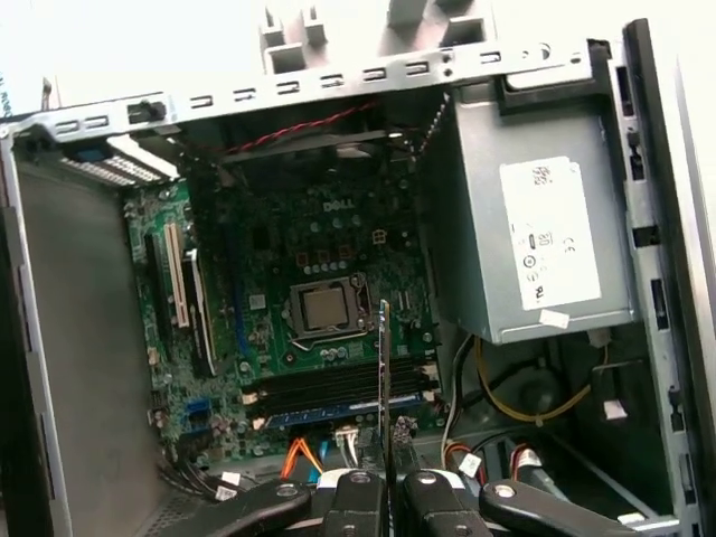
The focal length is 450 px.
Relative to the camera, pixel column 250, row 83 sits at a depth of 221 millimetres.
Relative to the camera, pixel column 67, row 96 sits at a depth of 389 millimetres.
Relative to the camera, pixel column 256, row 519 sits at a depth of 93 millimetres.
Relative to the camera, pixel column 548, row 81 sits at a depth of 224 millimetres.
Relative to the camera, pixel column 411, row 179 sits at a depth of 379 millimetres.
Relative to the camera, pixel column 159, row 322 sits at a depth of 371 millimetres.
